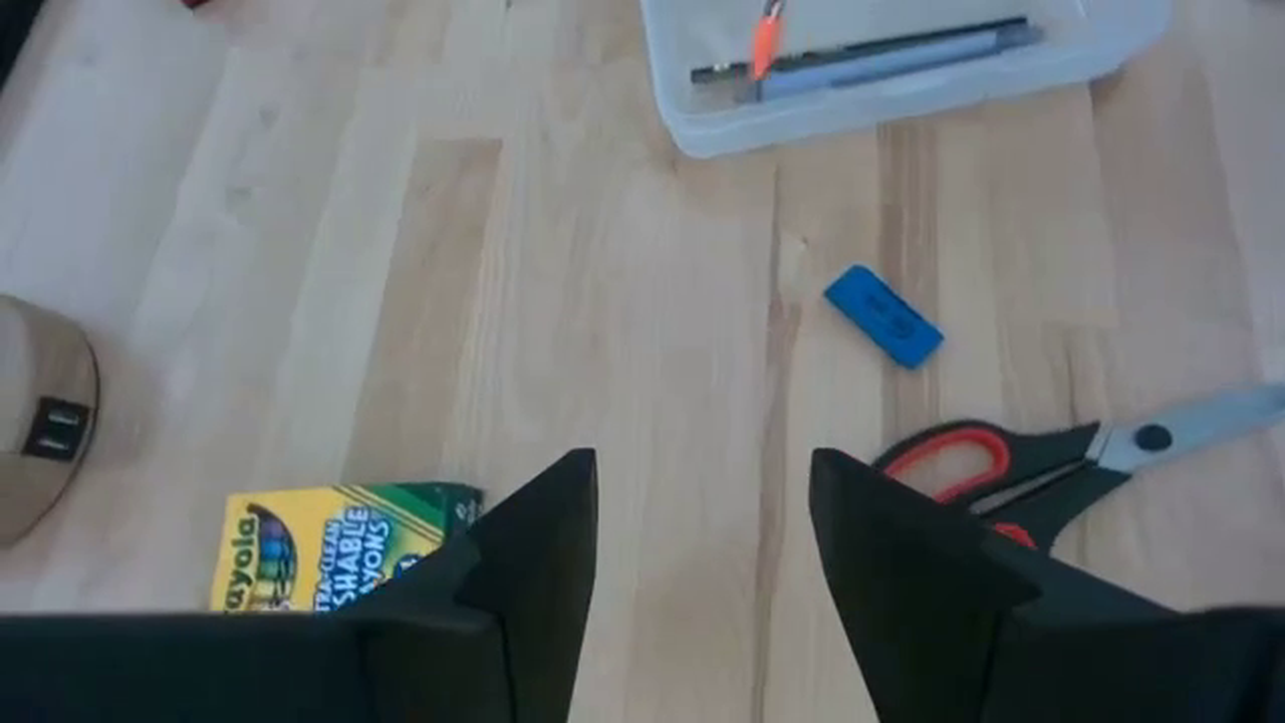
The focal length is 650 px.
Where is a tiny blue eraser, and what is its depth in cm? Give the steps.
Position in the image: (898, 330)
Opposite edges: (841, 276), (928, 356)
Size in the image = sqrt((928 - 841)^2 + (356 - 276)^2) = 118 px
Real size ≈ 4.9 cm
Distance from the camera = focal length * real size / size in the image = 650 * 4.9 / 118 = 27.0 cm
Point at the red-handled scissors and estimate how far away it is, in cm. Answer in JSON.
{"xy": [1055, 470], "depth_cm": 24.2}
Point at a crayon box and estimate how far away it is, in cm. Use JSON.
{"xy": [324, 541], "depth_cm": 25.6}
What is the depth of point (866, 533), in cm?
8.5
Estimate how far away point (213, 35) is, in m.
0.394
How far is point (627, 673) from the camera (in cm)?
24.8
